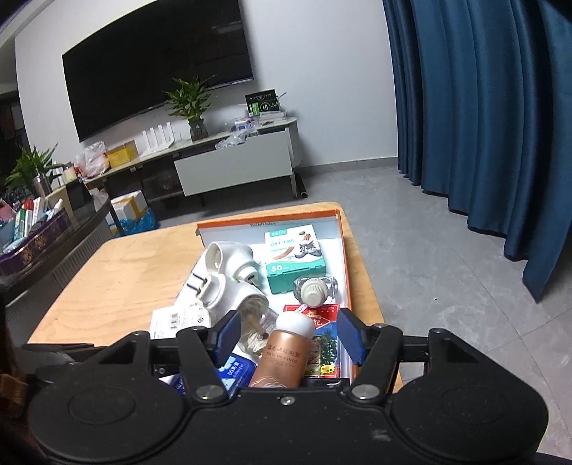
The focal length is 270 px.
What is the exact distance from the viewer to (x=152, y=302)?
343mm

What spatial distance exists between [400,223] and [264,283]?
0.984 meters

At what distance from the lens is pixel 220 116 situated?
1542 millimetres

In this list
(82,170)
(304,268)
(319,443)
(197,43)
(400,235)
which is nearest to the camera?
(319,443)

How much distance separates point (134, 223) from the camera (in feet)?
4.251

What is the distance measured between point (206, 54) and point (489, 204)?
1709mm

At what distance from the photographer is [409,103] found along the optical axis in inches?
48.88

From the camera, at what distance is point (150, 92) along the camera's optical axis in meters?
1.332

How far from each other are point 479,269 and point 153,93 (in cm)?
197.9

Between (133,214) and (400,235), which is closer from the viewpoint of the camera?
(400,235)

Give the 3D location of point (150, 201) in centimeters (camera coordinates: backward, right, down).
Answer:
(-146.0, -84.3, -30.1)

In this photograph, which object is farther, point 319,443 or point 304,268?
point 304,268

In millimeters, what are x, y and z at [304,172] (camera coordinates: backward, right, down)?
(-1803, 109, -544)

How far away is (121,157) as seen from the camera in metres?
1.429

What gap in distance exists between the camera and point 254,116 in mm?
1473

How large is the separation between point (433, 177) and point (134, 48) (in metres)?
2.026

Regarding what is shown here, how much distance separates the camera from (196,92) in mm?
1245

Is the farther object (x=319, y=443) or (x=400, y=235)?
(x=400, y=235)

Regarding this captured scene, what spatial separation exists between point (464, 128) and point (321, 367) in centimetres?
119.1

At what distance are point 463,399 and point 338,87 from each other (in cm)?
178.3

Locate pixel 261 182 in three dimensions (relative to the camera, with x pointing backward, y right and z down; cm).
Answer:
(-179.6, -18.8, -47.3)

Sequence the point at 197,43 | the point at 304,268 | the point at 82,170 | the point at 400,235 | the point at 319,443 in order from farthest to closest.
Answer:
the point at 82,170
the point at 197,43
the point at 400,235
the point at 304,268
the point at 319,443

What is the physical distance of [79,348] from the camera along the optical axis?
6.92 inches
